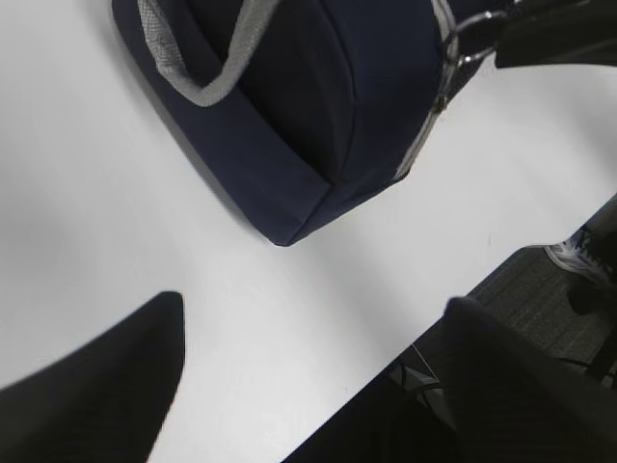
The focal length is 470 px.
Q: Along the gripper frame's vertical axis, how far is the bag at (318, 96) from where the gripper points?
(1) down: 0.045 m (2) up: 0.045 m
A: 2
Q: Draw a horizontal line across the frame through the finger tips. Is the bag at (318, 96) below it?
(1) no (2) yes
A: 1
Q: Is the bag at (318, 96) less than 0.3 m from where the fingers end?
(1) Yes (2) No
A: 1
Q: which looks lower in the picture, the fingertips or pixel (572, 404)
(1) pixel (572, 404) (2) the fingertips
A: 1
